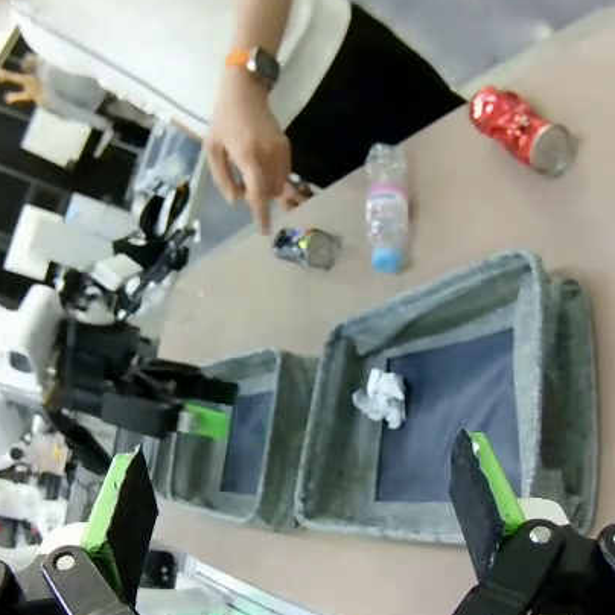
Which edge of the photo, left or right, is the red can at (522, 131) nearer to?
right

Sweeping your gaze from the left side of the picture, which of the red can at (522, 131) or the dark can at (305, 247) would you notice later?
the red can

